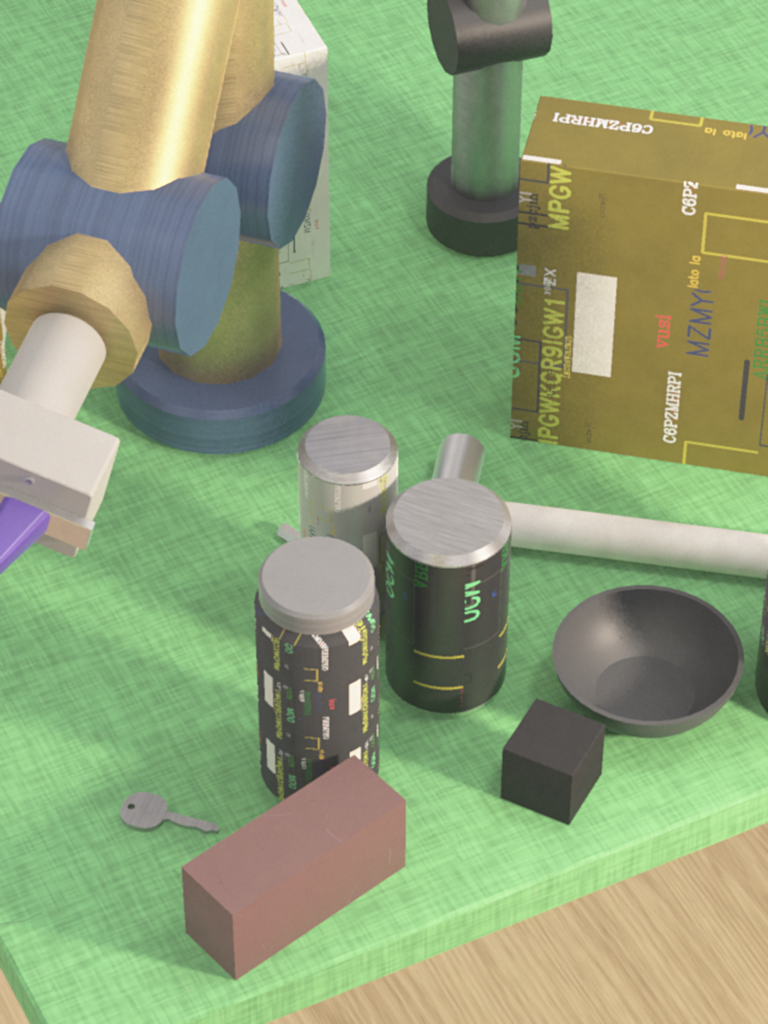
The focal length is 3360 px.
measured depth of the point at 295,327 = 199cm
the jar at 316,661 observed depth = 168cm
distance camera to the can at 447,595 = 175cm
the block at 552,761 depth (from camera) = 174cm
the key at 157,814 z-depth = 176cm
range to the point at 644,855 = 177cm
the point at 74,23 depth estimate = 226cm
